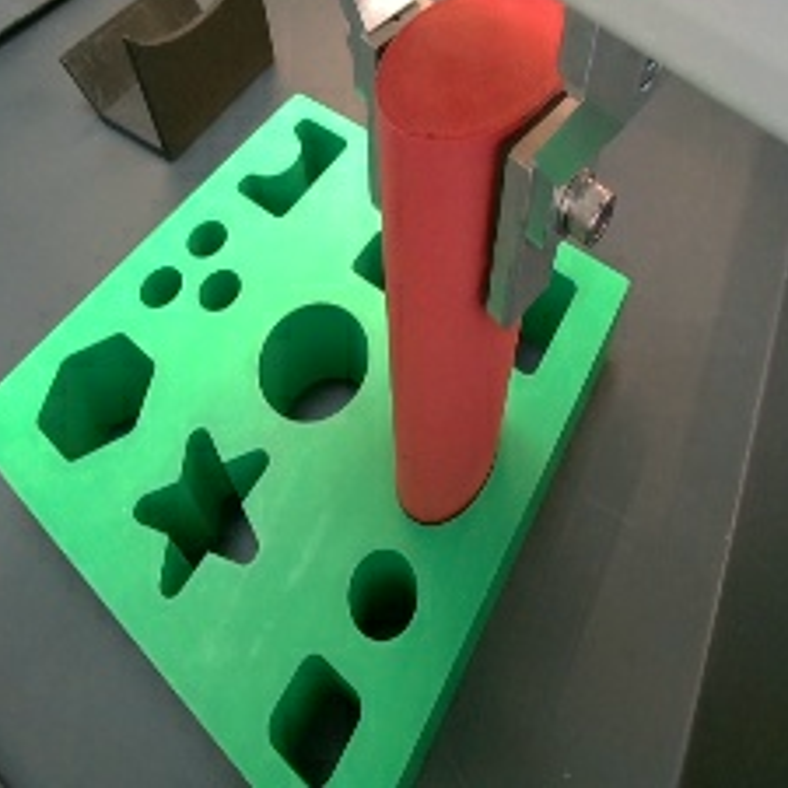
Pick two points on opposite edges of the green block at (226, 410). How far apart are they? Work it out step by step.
True size: about 23.5 cm
Endpoints: (63, 319), (506, 568)
Apparent size = sqrt((506 - 63)^2 + (568 - 319)^2) = 508 px
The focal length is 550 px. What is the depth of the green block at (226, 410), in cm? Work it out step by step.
Depth = focal length * true size / apparent size = 550 * 23.5 / 508 = 25.4 cm
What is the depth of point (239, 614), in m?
0.21
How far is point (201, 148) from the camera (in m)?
0.42
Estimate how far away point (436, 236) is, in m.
0.13
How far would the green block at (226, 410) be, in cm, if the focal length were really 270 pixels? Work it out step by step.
Depth = focal length * true size / apparent size = 270 * 23.5 / 508 = 12.5 cm
